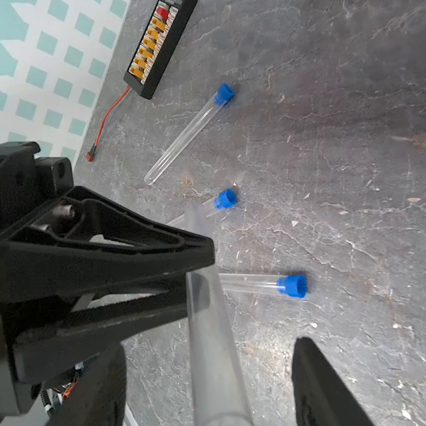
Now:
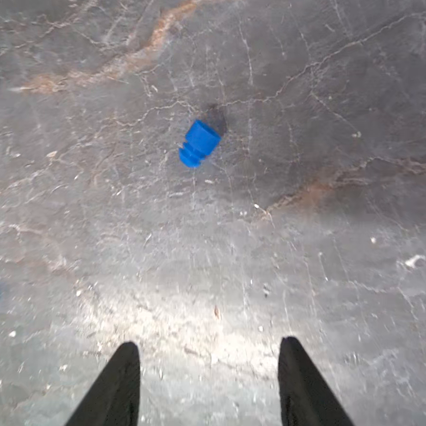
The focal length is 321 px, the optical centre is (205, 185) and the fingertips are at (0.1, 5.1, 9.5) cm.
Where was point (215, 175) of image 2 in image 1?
out of view
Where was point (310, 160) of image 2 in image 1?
out of view
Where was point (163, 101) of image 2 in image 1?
out of view
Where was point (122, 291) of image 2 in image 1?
out of view
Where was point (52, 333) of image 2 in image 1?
[353, 345]
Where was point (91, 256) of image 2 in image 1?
[423, 302]
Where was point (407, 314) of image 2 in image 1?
out of view
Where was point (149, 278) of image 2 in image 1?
out of view
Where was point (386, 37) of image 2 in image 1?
out of view
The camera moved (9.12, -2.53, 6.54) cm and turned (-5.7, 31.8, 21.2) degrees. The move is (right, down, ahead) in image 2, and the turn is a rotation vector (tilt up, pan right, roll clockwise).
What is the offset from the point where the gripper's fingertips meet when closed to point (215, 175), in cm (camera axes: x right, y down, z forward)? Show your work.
Match in image 1: out of view, so can't triangulate
Estimated depth ≈ 17.3 cm
Right of the camera = (x − centre x) × depth / focal length = (215 − 205) × 17.3 / 321 = 0.5 cm
Down from the camera = (y − centre y) × depth / focal length = (175 − 185) × 17.3 / 321 = -0.5 cm
Offset = (right, down, depth) − fingertips = (0.5, -0.5, 17.3) − (0.1, 5.1, 9.5) = (0.4, -5.6, 7.8) cm
Between the fingers? no
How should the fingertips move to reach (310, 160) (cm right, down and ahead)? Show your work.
Match in image 1: out of view, so can't triangulate
Estimated depth ≈ 16.2 cm
Right of the camera = (x − centre x) × depth / focal length = (310 − 205) × 16.2 / 321 = 5.3 cm
Down from the camera = (y − centre y) × depth / focal length = (160 − 185) × 16.2 / 321 = -1.3 cm
Offset = (right, down, depth) − fingertips = (5.3, -1.3, 16.2) − (0.1, 5.1, 9.5) = (5.2, -6.4, 6.7) cm
Between the fingers? no
